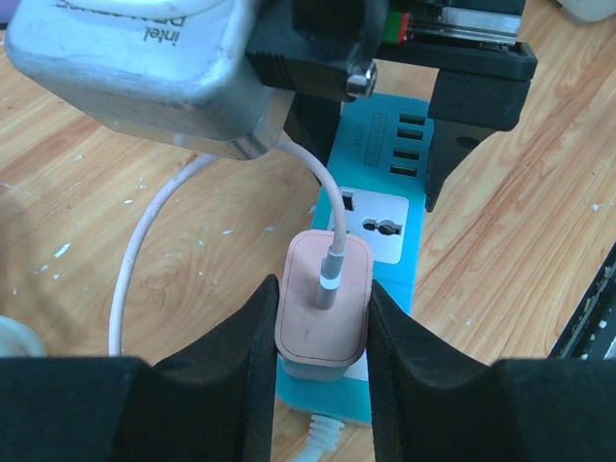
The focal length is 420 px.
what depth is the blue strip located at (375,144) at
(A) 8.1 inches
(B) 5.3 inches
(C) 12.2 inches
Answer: A
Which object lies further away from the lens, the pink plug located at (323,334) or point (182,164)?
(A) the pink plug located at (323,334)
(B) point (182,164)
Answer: B
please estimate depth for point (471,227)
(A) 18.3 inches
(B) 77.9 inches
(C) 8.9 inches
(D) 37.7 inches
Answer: C
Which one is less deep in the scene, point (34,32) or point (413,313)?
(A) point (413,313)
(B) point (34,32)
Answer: B
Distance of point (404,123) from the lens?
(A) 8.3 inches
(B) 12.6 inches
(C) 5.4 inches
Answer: A
